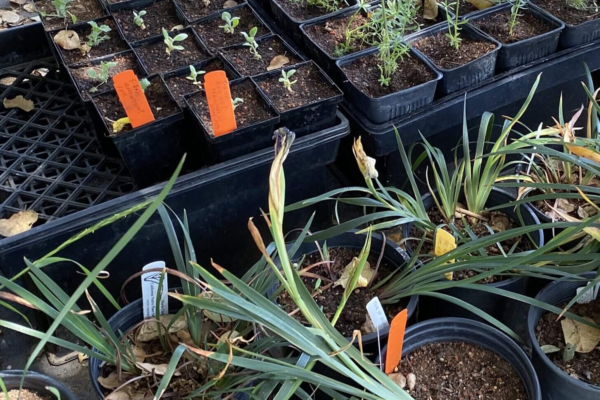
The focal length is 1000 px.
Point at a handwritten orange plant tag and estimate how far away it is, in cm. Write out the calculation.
Position in the image: (219, 102)
Opposite edges: (215, 70), (224, 133)
Size in pixels = sqrt((224 - 215)**2 + (133 - 70)**2) = 64 px
True size ~ 7.1 cm
Depth = focal length * true size / size in pixels = 1000 * 7.1 / 64 = 110.9 cm
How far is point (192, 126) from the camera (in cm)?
124.1
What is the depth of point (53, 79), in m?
1.412
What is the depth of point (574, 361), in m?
1.064
